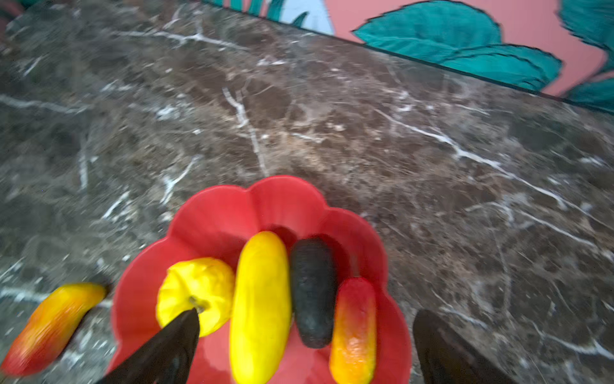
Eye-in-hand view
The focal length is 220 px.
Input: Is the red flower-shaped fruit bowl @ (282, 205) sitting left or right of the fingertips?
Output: Left
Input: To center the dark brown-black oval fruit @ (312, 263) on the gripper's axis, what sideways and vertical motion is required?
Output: Right by 0.9 cm, down by 5.5 cm
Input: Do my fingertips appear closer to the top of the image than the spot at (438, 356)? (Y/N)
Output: Y
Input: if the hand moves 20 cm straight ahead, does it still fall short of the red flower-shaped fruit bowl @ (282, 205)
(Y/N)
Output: N
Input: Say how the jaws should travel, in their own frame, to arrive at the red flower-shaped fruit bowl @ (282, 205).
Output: Left by 2.2 cm, down by 3.1 cm, forward by 15.1 cm
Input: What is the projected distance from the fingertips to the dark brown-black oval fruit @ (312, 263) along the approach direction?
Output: 9.2 cm
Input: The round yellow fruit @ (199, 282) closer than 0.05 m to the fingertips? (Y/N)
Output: N
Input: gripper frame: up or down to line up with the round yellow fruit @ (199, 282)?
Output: Down
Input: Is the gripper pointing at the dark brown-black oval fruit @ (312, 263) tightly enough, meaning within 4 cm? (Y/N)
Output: N
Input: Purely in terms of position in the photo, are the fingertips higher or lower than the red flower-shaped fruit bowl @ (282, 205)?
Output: Lower
